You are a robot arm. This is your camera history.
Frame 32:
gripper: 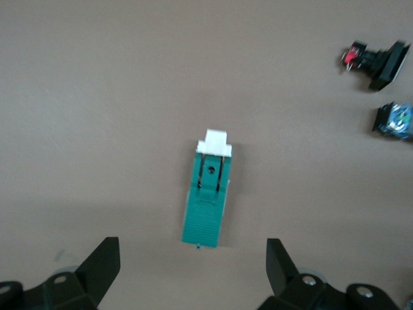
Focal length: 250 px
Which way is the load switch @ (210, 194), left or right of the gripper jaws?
right
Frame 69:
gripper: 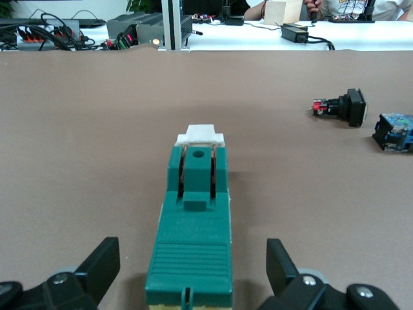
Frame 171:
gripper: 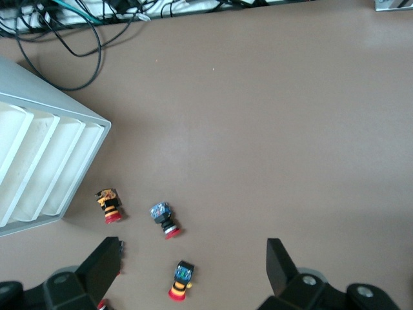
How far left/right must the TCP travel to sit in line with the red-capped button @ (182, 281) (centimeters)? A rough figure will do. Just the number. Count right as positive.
-4
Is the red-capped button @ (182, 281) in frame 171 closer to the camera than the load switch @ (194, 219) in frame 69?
no
